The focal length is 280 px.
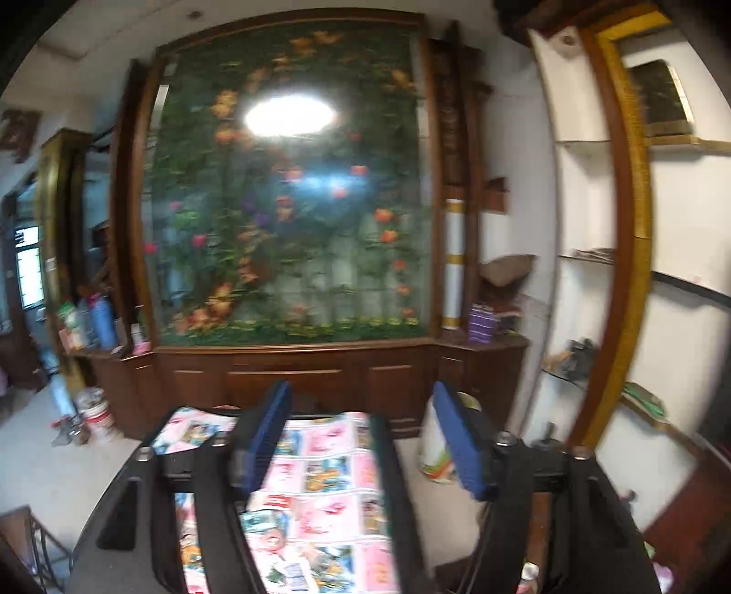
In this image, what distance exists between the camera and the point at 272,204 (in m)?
1.328

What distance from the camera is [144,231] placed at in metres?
1.280

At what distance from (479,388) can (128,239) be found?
2.413 metres

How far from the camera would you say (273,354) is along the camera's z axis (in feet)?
4.864

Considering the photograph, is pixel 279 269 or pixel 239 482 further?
pixel 279 269

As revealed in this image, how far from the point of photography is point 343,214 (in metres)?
1.400

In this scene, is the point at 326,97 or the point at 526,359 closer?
the point at 326,97

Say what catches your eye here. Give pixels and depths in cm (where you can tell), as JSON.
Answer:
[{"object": "patterned cloth", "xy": [320, 493], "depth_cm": 58.0}, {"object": "glass-fronted flower cabinet", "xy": [293, 191]}]

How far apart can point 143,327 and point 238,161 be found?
3.860 feet

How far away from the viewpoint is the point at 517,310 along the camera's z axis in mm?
1510

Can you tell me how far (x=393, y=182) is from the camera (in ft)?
4.503

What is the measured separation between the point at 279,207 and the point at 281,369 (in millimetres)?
878

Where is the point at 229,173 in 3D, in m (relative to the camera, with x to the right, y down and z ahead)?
(-0.701, -0.716, 1.245)

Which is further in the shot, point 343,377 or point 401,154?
point 343,377

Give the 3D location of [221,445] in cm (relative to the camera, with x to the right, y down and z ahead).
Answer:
(-4.4, 4.3, 7.3)

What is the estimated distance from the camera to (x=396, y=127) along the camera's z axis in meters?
1.275

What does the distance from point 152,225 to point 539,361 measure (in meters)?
2.165

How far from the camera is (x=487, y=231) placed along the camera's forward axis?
160.0cm
